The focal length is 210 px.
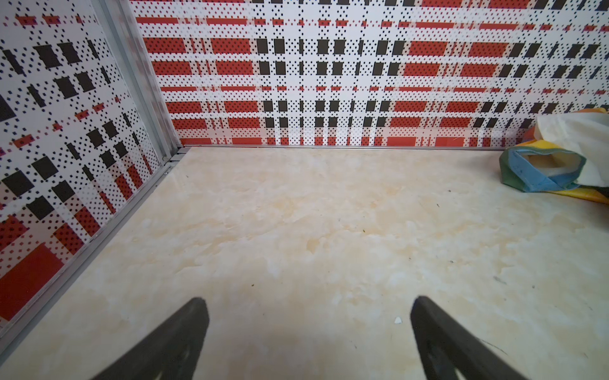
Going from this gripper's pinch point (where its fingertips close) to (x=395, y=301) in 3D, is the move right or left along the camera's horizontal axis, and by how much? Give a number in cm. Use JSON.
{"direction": "right", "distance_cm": 8.6}

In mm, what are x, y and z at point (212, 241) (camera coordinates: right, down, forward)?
(-118, 61, 262)

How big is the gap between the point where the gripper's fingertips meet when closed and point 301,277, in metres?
0.139

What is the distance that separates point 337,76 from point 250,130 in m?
0.215

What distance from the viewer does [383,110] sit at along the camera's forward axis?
1.531ft

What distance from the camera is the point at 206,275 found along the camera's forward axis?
227 millimetres

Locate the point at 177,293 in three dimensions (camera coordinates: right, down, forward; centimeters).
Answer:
(-13.1, 9.9, 21.3)

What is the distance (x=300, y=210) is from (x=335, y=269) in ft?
0.324

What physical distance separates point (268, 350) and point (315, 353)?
0.126ft

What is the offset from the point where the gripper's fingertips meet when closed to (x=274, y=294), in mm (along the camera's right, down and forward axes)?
(-33, 48, 119)

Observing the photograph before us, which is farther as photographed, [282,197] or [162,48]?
[162,48]

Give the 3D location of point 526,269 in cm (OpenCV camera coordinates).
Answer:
(24.4, 8.5, 23.9)

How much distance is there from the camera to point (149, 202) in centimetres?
31.4

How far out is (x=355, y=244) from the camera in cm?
26.1

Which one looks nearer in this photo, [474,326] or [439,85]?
[474,326]

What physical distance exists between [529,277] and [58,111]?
596 mm

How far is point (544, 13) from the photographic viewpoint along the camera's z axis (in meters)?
0.367

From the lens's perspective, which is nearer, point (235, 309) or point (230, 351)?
point (230, 351)

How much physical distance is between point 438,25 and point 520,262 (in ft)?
1.225

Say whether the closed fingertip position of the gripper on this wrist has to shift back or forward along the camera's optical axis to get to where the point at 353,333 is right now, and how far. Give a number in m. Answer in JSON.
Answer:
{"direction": "forward", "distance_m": 0.093}

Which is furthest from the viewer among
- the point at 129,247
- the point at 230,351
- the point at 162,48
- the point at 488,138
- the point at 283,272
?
the point at 488,138

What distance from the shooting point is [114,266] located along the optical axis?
0.234 meters

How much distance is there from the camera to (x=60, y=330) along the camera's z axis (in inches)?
7.35

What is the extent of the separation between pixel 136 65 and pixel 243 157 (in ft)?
0.754

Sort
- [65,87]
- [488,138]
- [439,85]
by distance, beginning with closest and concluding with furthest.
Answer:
1. [65,87]
2. [439,85]
3. [488,138]

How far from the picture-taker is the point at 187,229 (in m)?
0.276

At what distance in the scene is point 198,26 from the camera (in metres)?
0.366
